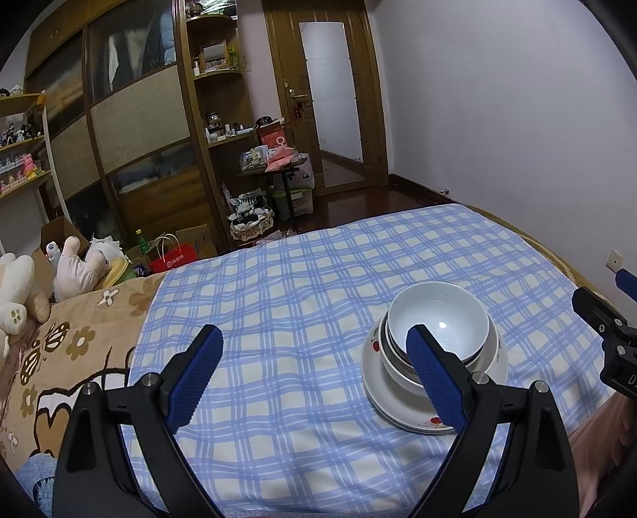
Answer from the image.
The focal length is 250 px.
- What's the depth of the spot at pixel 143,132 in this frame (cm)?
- 102.4 centimeters.
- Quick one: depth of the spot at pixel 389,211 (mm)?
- 1800 millimeters.
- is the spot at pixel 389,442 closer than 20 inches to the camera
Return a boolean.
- True
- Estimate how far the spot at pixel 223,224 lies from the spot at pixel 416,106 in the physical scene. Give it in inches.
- 66.3 inches.
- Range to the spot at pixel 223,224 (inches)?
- 56.6 inches.
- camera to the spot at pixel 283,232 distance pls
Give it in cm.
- 139.1 centimeters.
